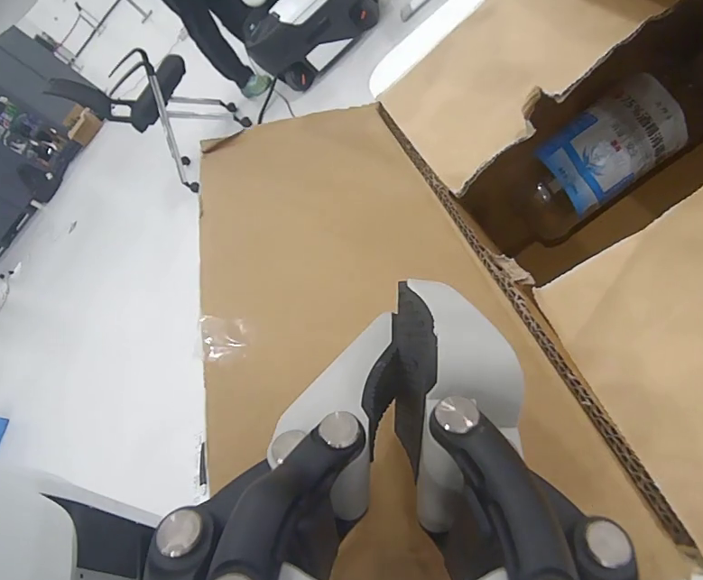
Measure the straight-line distance from the surface at (535, 385) to the labelled bottle at (620, 142). [millimetres]
Answer: About 212 mm.
If I'm looking through this camera, how far away is the labelled bottle at (620, 142), in millimetres?
Answer: About 266 mm.
Depth-wise, the surface at (615, 376) or the surface at (143, 265): which comes first?
Answer: The surface at (615, 376).
Who's closer to the camera, the surface at (587, 220) or the surface at (535, 385)?
Answer: The surface at (535, 385).
Between the surface at (615, 376) and the surface at (630, 446), how far is it, in millimetres?
Answer: About 24 mm.
What's the z-distance of the surface at (359, 315) from the camera, in millimetres?
Answer: About 178 mm.
What's the camera's distance to the surface at (630, 446), in millimetres?
Answer: About 120 mm.
What's the depth to the surface at (626, 275), in millimetres?
Answer: About 150 mm.
